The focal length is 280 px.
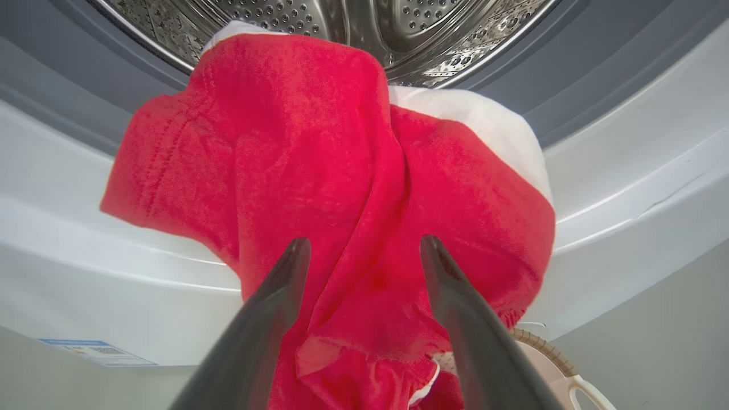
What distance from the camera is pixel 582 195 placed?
0.549ft

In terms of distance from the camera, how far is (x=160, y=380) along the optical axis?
0.35m

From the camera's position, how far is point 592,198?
0.541ft
